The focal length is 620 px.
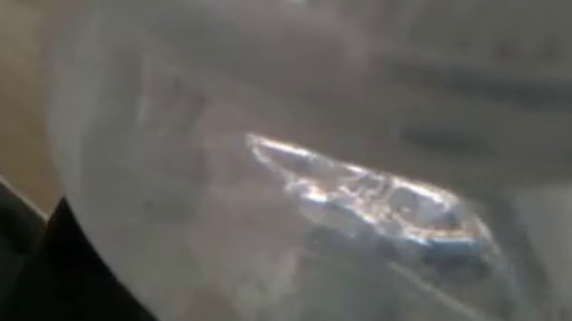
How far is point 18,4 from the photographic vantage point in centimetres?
43.3

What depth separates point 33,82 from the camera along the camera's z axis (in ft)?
1.38

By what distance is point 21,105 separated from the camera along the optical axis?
16.34 inches

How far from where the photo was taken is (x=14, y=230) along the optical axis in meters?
1.06
